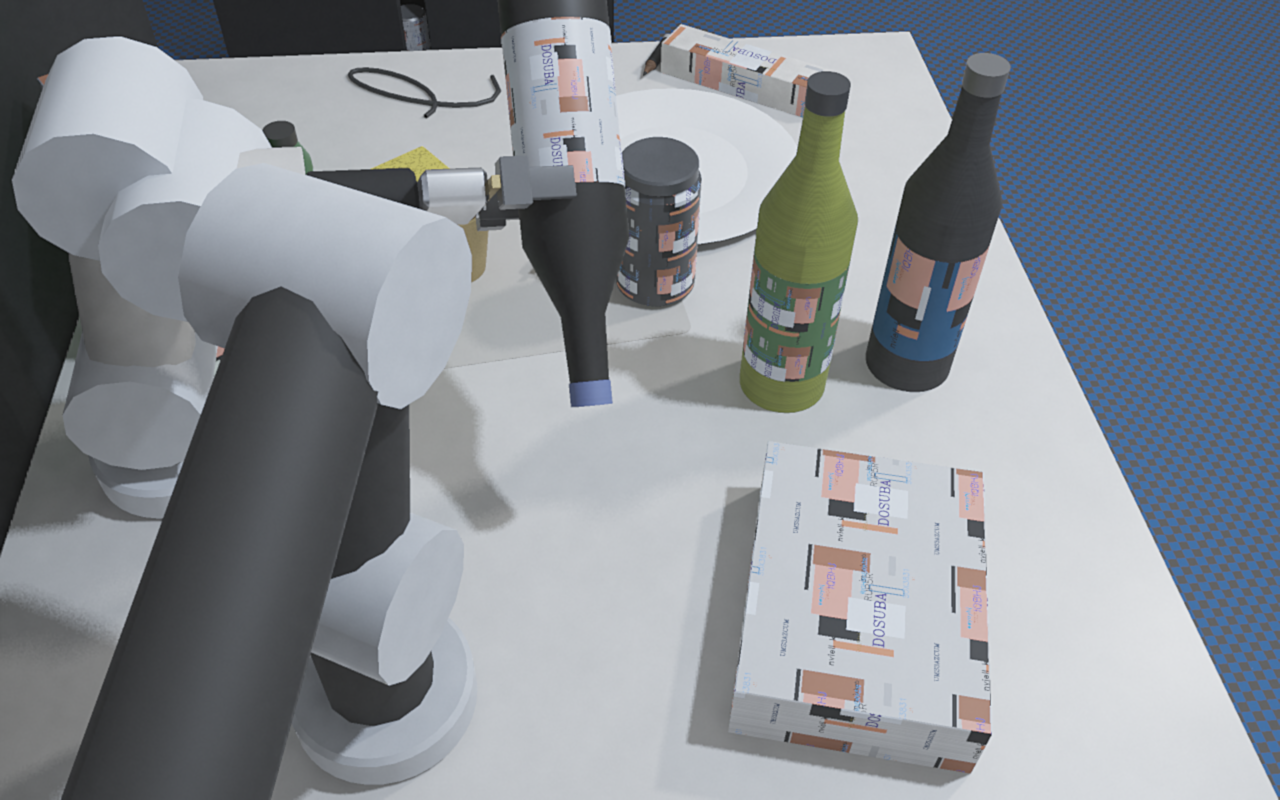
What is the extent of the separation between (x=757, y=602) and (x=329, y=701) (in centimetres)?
29.3

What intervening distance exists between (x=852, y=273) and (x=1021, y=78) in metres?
1.84

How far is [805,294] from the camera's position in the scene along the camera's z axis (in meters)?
0.88

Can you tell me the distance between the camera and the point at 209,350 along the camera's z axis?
876mm

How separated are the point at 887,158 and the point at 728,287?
0.906 ft

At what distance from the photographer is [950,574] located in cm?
80.4

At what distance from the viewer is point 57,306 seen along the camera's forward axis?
1.02 metres

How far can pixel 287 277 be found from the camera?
52.0cm

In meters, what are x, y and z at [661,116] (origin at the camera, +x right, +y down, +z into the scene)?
(0.024, -0.313, 1.260)

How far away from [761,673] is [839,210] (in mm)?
338

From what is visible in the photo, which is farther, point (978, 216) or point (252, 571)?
point (978, 216)

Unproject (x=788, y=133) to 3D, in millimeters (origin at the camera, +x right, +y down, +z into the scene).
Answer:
(164, -293, 1257)

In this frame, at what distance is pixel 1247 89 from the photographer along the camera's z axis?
2.67m

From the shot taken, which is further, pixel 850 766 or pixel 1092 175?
pixel 1092 175

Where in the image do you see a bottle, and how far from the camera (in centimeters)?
(940, 241), 87.6 centimeters

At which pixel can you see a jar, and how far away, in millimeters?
(660,221), 985 millimeters

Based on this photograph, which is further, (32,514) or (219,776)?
(32,514)

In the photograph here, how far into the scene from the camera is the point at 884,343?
0.98 meters

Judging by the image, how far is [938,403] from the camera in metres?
0.99
